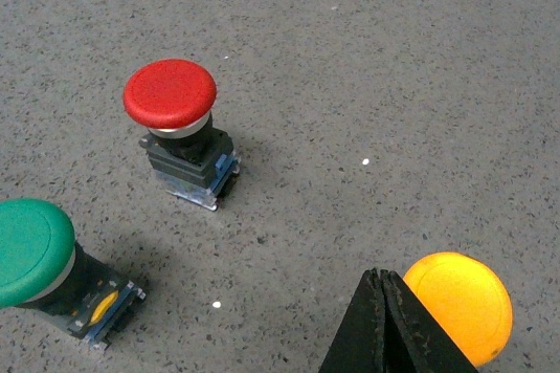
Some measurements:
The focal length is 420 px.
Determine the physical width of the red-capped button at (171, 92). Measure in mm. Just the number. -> 38
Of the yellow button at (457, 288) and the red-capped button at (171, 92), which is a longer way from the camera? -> red-capped button
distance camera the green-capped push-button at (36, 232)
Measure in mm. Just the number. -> 144
